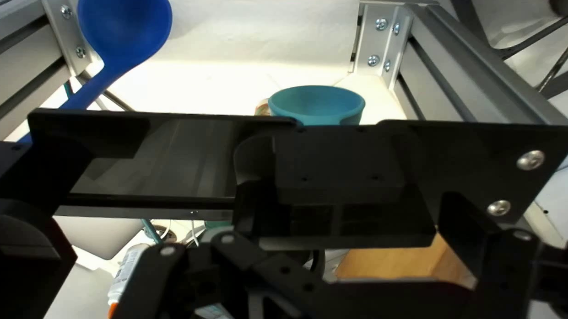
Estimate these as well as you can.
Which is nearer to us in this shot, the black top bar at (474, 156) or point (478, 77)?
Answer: Closer: the black top bar at (474, 156)
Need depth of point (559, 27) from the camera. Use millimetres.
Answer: About 406 millimetres from the camera.
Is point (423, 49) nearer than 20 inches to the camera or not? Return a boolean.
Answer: true
